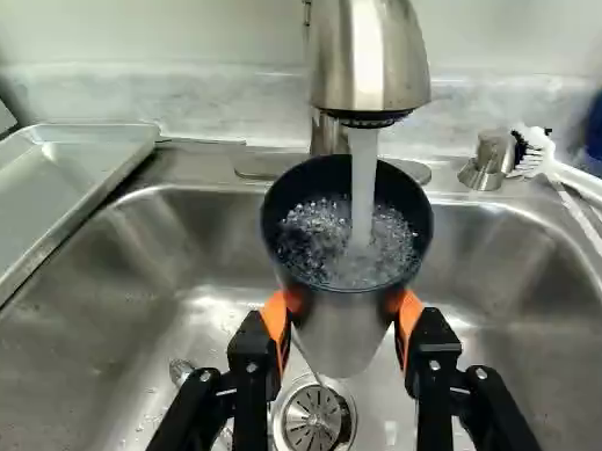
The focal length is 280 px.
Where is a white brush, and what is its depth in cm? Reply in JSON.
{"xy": [539, 159], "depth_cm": 33.5}
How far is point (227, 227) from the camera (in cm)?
38.6
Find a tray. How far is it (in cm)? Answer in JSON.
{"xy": [34, 186], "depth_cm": 35.4}
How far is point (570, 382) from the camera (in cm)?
27.8
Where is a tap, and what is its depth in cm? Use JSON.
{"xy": [367, 57], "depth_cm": 10.0}
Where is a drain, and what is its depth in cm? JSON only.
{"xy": [314, 417], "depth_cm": 37.7}
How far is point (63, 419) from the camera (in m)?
0.290
